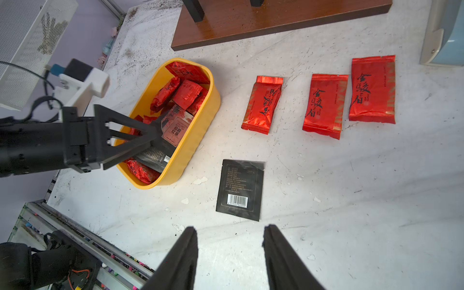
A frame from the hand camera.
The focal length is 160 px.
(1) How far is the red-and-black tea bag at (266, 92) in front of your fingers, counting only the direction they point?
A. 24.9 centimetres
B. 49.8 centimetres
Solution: A. 24.9 centimetres
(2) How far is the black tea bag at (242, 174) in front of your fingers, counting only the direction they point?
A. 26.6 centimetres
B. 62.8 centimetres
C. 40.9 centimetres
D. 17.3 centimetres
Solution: D. 17.3 centimetres
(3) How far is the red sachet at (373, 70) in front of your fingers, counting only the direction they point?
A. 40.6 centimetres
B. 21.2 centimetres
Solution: B. 21.2 centimetres
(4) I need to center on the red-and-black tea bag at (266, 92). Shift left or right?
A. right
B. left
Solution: A. right
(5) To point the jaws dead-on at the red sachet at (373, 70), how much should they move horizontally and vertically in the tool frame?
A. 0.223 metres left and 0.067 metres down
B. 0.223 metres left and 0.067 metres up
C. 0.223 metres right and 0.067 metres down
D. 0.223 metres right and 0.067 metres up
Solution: D. 0.223 metres right and 0.067 metres up
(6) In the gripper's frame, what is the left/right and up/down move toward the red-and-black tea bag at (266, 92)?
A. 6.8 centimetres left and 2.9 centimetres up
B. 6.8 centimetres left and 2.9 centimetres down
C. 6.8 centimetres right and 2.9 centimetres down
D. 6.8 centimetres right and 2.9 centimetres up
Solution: D. 6.8 centimetres right and 2.9 centimetres up
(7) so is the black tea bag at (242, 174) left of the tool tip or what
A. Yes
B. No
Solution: B. No
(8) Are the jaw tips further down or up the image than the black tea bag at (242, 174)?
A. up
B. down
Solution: B. down
